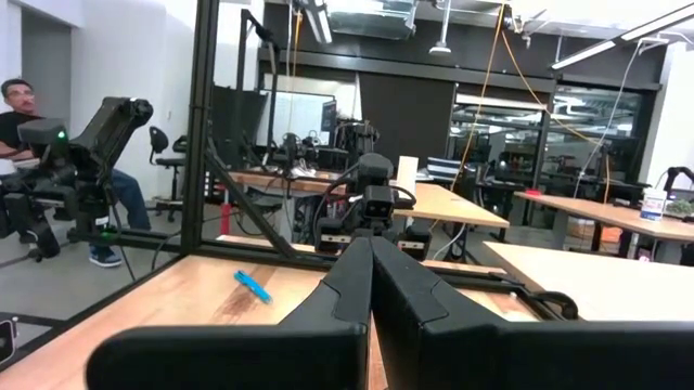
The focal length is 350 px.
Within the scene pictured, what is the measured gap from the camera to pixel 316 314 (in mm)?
63

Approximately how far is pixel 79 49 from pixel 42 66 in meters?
0.326

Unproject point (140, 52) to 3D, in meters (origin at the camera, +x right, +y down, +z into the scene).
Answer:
(-1.890, -1.307, 3.231)

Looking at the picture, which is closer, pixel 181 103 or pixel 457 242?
pixel 457 242

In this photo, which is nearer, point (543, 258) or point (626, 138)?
point (543, 258)

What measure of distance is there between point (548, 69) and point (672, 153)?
1.541 metres

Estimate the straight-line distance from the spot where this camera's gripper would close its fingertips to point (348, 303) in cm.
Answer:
4.4

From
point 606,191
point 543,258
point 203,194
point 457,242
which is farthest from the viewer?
point 606,191

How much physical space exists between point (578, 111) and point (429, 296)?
4867 mm

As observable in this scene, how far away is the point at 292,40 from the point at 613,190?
3444mm

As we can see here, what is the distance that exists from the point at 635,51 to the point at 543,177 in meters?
1.720

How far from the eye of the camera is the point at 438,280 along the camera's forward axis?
3.05 inches

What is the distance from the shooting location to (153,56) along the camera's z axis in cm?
324.6

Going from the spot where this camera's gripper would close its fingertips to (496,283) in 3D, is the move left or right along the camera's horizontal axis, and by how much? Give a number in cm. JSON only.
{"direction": "right", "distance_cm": 31.0}

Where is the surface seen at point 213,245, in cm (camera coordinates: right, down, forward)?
(-29.6, 11.2, 78.7)

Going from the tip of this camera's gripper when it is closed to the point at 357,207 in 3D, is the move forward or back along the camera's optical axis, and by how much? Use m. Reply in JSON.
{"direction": "forward", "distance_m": 0.486}

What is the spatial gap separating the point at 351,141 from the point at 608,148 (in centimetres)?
444.0

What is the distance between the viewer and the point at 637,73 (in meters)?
3.993

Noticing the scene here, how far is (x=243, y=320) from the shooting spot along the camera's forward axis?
1.693 feet

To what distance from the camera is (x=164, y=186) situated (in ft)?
11.501

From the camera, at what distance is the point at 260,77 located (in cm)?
338.8

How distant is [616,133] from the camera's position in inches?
160.02

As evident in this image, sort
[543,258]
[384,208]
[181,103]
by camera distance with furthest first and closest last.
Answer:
[181,103]
[543,258]
[384,208]

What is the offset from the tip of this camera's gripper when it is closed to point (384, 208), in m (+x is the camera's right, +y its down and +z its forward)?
(0.050, 0.003, 0.464)

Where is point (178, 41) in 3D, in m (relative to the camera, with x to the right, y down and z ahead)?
(-1.611, -1.470, 3.381)

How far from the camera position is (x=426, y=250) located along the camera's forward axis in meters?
0.610

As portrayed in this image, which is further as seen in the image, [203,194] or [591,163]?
[591,163]
